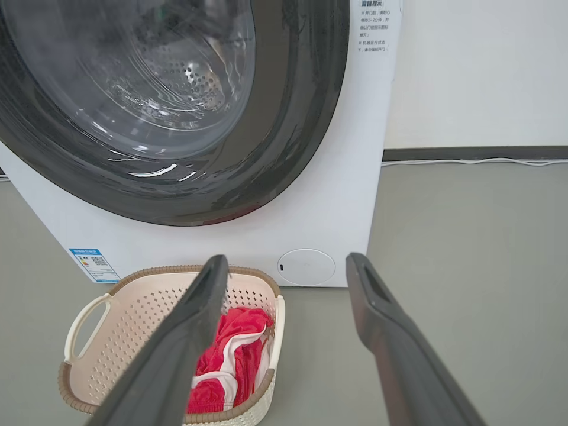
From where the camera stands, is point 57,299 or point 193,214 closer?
point 193,214

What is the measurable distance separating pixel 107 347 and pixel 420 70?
104.9 centimetres

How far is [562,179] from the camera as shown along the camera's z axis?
851 millimetres

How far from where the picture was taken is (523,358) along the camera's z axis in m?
0.466

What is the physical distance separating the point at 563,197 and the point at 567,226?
0.452ft

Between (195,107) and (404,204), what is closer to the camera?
(195,107)

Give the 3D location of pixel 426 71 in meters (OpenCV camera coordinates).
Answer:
(0.426, -0.422, 0.893)

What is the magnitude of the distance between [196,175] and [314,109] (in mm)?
193

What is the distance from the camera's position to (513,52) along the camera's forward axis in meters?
0.843

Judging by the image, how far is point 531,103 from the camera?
926 mm

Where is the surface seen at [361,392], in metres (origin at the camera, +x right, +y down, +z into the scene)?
(0.127, 0.294, 0.452)

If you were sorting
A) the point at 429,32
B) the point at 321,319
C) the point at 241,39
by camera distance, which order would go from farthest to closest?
the point at 429,32 → the point at 321,319 → the point at 241,39

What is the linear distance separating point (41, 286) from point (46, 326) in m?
0.145

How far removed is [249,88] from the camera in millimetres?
371

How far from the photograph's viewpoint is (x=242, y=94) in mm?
387

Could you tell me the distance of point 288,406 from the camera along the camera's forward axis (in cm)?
44.4

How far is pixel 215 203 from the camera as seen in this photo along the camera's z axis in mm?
447

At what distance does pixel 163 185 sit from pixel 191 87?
14.5cm

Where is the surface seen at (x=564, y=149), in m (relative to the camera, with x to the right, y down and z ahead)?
(0.976, -0.221, 1.000)

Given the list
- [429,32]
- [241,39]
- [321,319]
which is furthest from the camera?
[429,32]

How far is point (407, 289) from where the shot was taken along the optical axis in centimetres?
60.2

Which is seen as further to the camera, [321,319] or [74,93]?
[321,319]

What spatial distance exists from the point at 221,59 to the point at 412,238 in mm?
581
